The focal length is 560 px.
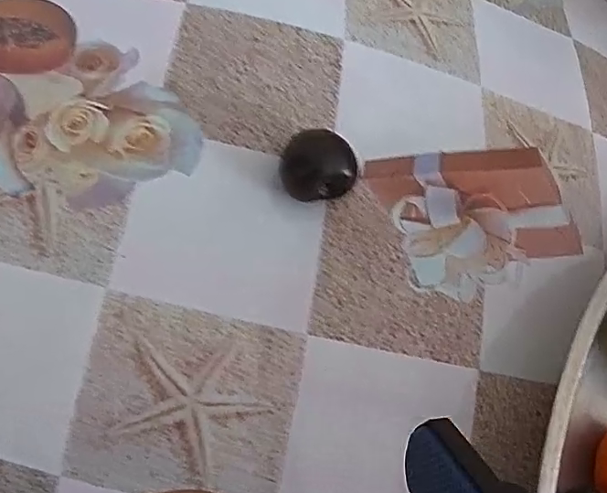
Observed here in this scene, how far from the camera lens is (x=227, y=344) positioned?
17.5cm

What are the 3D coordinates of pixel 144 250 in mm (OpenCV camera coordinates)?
(-51, 1, 178)

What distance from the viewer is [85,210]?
0.580 feet

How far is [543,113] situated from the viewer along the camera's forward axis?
245 mm

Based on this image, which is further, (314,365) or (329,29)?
(329,29)

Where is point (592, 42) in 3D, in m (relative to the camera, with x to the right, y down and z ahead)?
(0.174, -0.114, 0.281)

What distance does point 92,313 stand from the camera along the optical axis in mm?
167

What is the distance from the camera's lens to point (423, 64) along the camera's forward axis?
23.3cm

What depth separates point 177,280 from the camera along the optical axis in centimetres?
17.7

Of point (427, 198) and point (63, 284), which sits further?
point (427, 198)

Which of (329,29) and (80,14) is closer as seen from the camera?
(80,14)

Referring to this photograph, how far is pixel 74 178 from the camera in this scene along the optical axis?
17.9 centimetres

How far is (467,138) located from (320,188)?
0.262 ft

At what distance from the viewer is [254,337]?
178 millimetres

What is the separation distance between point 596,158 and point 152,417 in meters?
0.228

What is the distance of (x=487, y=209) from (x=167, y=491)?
15.7cm

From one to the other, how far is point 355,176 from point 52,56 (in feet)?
0.404
